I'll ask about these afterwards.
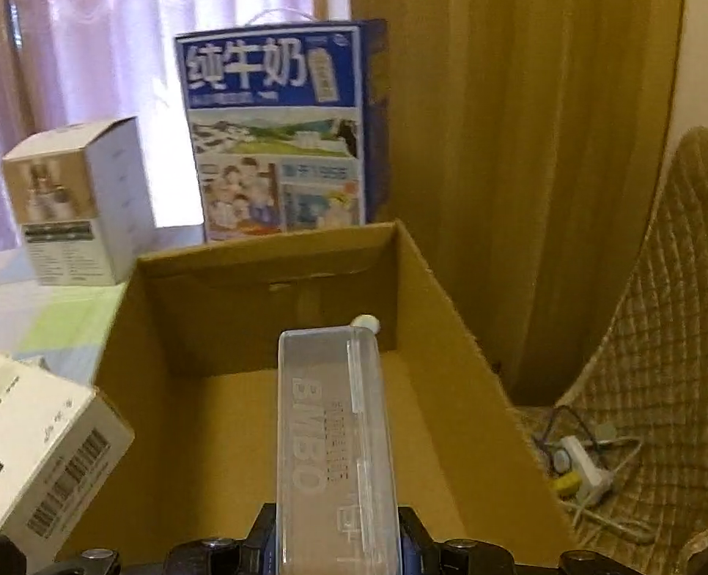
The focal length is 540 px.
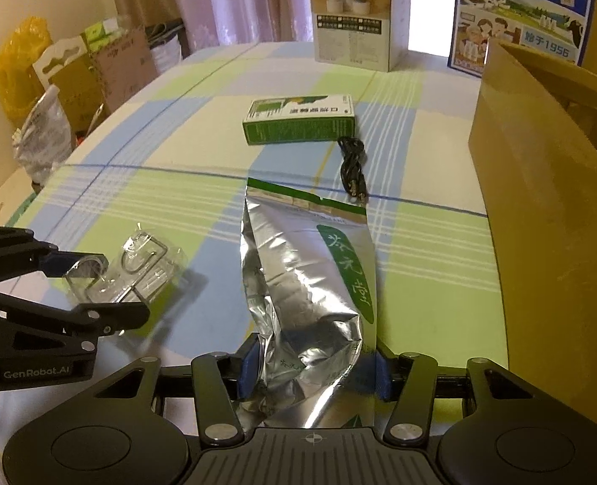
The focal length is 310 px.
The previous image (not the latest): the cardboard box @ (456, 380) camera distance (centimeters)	32.2
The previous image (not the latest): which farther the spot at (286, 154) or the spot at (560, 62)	spot at (560, 62)
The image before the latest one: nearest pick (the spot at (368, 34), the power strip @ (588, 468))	spot at (368, 34)
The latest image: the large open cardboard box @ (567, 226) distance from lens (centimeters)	10.6
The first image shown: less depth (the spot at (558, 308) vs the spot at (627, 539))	spot at (627, 539)
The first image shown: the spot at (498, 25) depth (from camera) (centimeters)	65.8
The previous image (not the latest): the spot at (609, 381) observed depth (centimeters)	81.9
